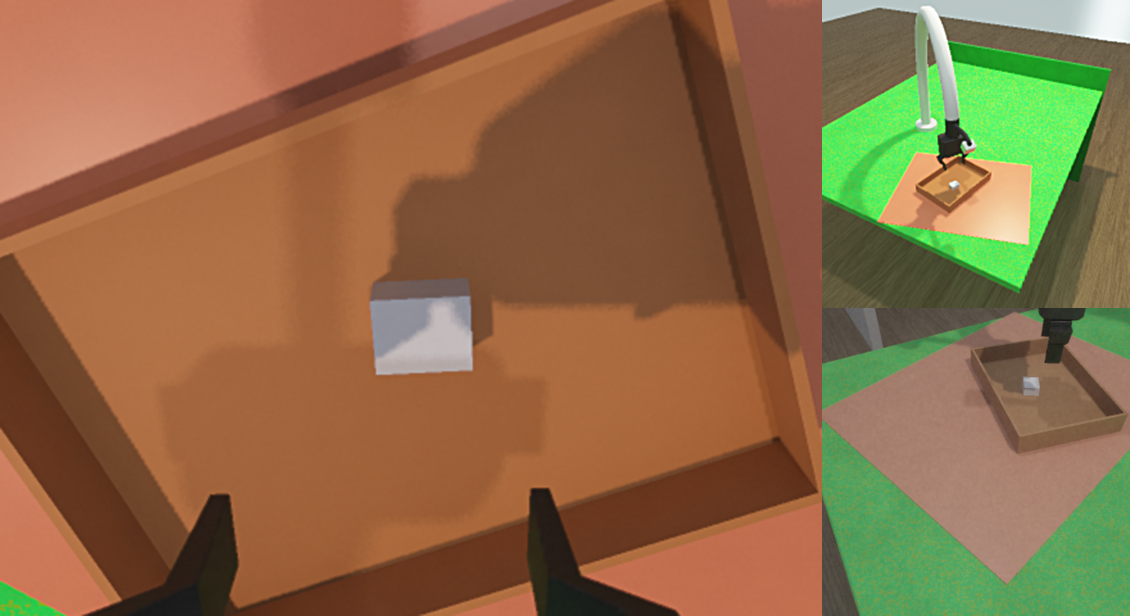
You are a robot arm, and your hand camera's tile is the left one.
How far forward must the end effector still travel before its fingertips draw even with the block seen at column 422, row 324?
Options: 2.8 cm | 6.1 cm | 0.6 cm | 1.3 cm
6.1 cm
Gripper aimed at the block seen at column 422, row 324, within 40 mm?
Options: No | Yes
Yes
